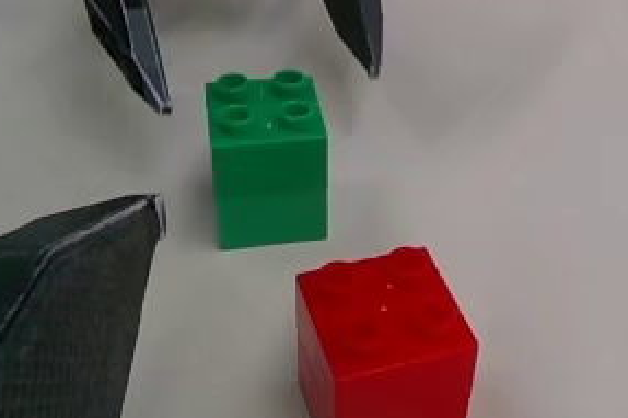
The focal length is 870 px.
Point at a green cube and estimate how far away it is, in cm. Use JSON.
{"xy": [270, 138], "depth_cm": 22.8}
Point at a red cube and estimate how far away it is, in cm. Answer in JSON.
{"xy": [386, 344], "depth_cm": 17.7}
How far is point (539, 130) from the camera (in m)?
0.302
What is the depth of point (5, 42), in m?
0.316
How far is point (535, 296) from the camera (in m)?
0.240
